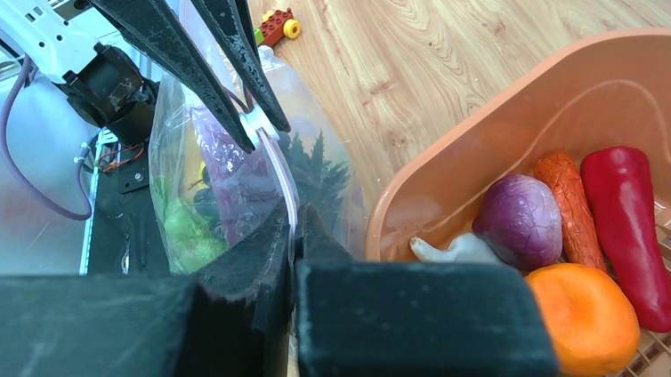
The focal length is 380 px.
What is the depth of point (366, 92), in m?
0.507
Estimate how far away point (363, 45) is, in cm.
55.8
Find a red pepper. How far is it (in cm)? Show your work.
Pixel: (616, 170)
Opposite edges: (610, 147), (648, 329)
Apparent span = √((648 − 610)² + (329 − 147)²) = 186 px
Real span ≈ 13.6 cm
Distance = focal length × real span ÷ apparent span = 380 × 13.6 ÷ 186 = 27.8 cm
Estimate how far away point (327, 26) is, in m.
0.603
